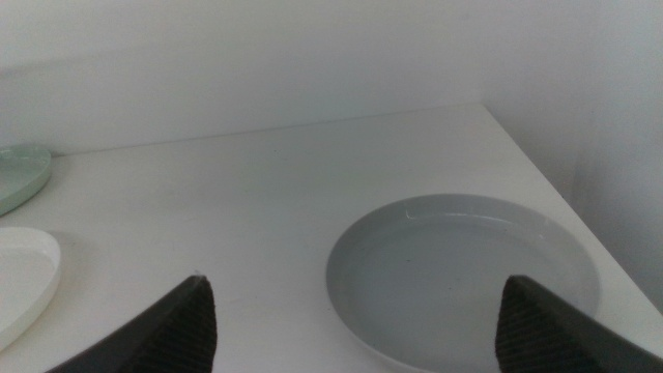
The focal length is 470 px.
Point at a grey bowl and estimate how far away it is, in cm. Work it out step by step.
Pixel: (467, 275)
Edge pixels: (326, 283), (599, 283)
Size in pixels = 599 - 326 = 273 px
Real size ≈ 18.9 cm
Distance = focal length × real size / size in pixels = 470 × 18.9 / 273 = 32.5 cm
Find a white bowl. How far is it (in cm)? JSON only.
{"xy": [21, 280], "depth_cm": 40.4}
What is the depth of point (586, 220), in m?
0.641
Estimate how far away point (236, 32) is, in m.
0.562
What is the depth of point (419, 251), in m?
0.386
